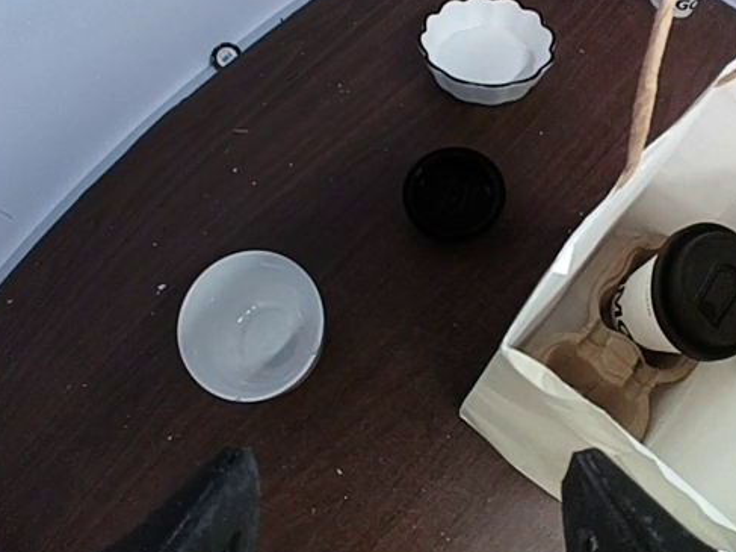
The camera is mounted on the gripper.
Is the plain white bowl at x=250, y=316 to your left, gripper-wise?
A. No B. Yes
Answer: B
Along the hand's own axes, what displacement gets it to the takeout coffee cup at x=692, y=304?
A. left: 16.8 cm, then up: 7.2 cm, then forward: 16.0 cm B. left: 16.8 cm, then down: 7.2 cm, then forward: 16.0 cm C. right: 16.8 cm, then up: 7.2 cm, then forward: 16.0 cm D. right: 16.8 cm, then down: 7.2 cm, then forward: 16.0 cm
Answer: D
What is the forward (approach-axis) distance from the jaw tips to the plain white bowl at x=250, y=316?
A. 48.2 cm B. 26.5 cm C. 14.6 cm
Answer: B
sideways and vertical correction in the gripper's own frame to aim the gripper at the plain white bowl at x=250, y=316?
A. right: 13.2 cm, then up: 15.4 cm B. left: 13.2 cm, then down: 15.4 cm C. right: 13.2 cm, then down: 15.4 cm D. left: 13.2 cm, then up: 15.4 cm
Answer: B
